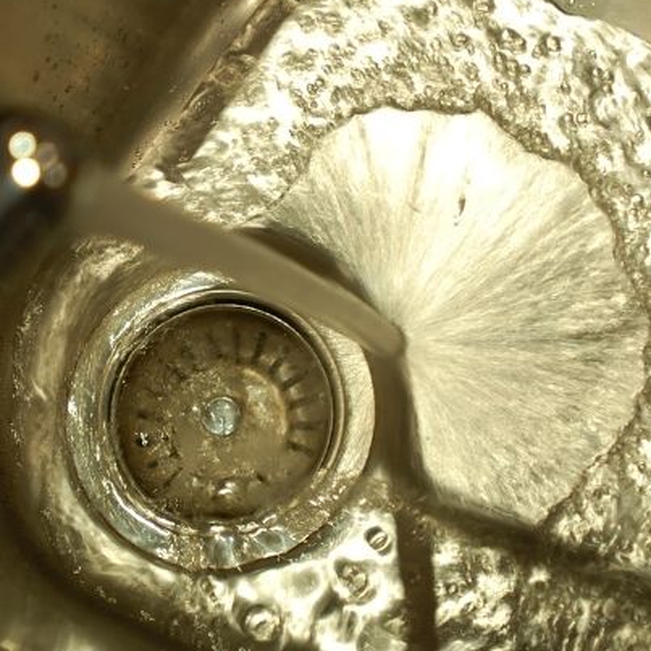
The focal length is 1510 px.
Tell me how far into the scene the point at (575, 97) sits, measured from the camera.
About 0.587 metres
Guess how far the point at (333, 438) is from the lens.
About 0.575 metres
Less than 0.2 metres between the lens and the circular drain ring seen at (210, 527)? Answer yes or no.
No
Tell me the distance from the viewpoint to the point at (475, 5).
About 0.598 metres
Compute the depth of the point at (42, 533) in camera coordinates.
About 0.550 metres
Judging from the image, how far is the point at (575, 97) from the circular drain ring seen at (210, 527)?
About 0.217 metres
